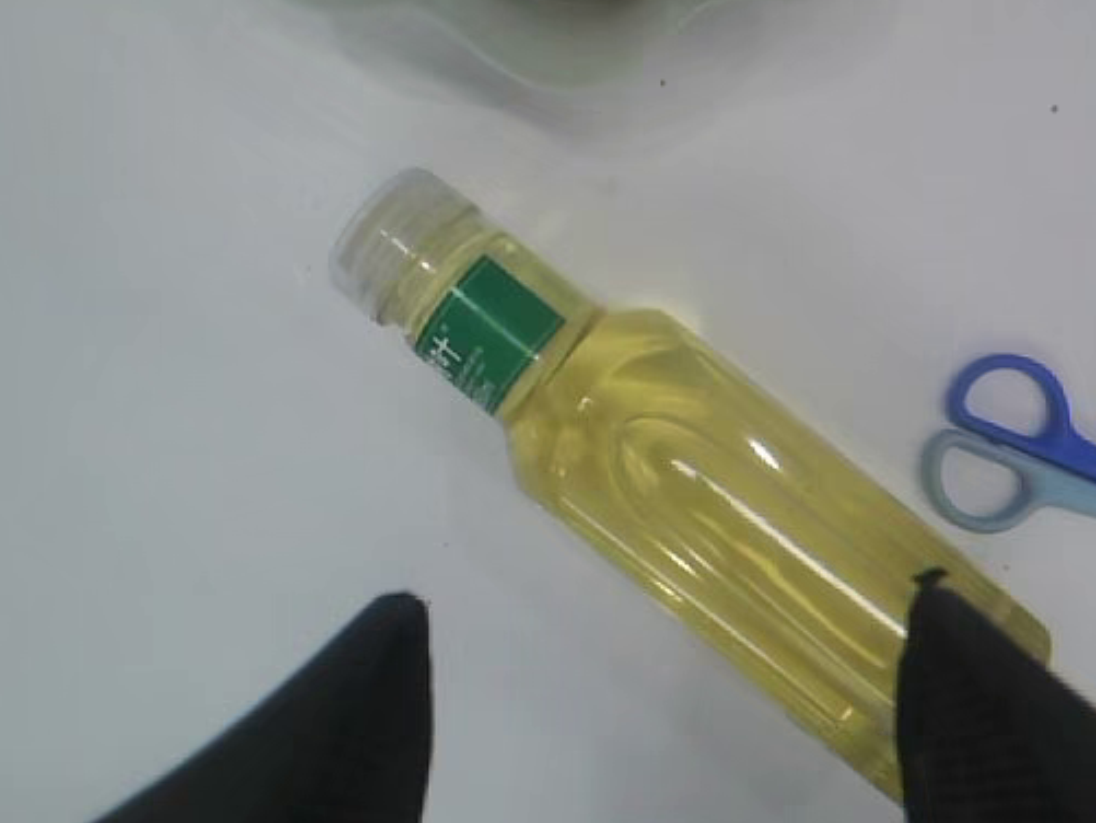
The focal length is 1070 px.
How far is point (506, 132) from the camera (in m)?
0.318
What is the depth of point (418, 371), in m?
0.318
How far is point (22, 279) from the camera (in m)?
0.316
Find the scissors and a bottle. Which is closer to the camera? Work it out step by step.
Scissors: pixel (1068, 473), depth ≈ 31.5 cm
Bottle: pixel (666, 458), depth ≈ 26.0 cm
Depths: 26.0 < 31.5
Answer: bottle
